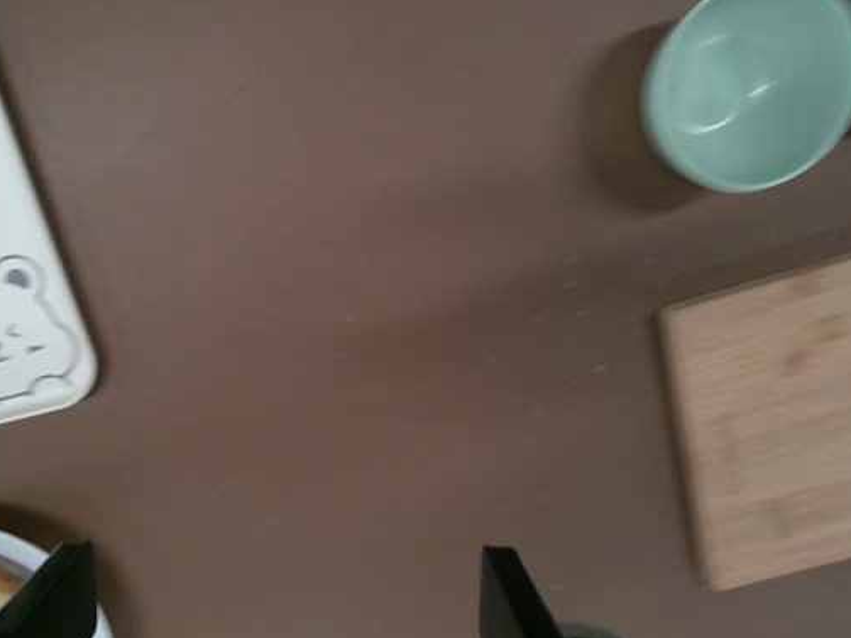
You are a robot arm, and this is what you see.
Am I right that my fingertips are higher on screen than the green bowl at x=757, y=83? No
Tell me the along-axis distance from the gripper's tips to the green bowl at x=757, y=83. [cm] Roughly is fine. Roughly 27 centimetres
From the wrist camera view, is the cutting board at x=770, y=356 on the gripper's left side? No
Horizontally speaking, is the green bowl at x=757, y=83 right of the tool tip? Yes
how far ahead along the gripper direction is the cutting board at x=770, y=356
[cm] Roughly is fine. Roughly 30 centimetres
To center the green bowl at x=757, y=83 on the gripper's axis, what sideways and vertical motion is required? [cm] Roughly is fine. Right: 28 centimetres, up: 18 centimetres
